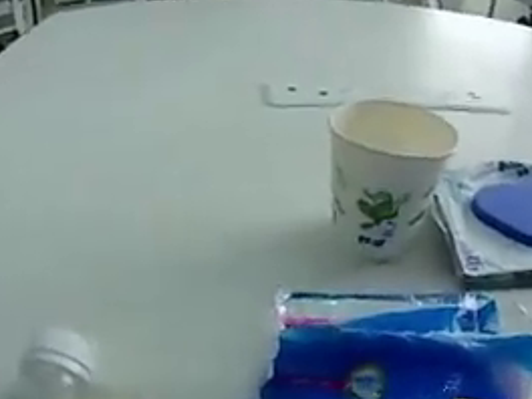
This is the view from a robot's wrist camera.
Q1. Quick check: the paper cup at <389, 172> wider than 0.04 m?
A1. Yes

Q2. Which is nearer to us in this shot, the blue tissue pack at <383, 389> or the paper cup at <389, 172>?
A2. The blue tissue pack

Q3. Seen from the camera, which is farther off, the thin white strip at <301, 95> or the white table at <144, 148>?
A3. The thin white strip

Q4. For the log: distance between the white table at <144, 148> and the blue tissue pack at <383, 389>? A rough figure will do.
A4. 27 cm

